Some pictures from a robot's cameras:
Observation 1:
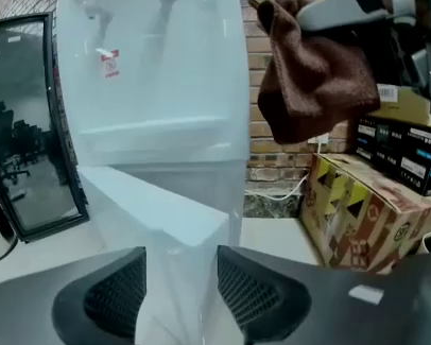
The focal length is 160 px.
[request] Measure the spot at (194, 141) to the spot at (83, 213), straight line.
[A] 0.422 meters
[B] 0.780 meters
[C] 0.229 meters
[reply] B
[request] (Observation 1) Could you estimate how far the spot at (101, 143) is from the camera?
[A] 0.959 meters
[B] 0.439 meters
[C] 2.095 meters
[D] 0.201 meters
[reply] D
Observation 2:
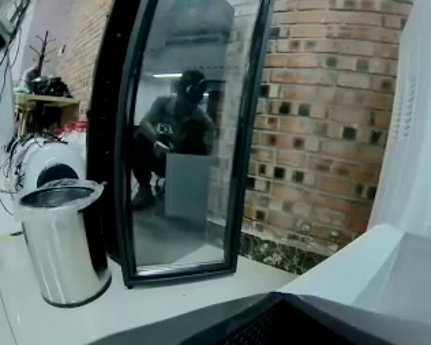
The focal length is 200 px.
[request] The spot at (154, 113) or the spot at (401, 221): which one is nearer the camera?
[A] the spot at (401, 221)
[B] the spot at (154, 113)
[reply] A
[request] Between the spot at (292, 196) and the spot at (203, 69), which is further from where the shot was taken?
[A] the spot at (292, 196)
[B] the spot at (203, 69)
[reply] A
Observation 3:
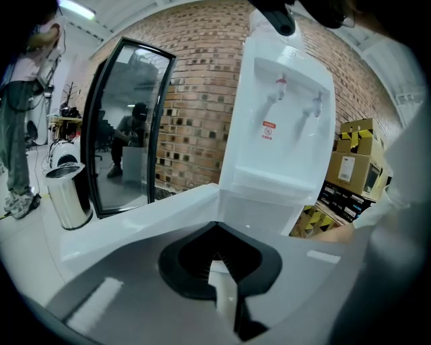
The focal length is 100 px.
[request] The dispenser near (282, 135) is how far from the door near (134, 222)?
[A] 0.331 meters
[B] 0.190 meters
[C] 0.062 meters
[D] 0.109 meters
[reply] A
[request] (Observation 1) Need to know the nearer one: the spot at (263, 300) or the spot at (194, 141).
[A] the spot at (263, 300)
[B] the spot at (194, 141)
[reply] A
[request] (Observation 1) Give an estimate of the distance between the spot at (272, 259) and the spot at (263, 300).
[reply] 0.019 meters
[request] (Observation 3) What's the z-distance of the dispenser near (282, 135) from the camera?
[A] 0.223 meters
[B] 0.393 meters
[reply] A
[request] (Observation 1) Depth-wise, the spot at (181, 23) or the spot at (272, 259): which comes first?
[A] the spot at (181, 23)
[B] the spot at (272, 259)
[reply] B
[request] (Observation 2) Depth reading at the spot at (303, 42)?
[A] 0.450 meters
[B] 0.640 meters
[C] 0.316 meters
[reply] B
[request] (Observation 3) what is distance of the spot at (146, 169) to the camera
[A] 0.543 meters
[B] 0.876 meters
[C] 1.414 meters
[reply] A
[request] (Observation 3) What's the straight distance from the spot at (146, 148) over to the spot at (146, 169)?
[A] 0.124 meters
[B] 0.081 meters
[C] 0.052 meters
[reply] A
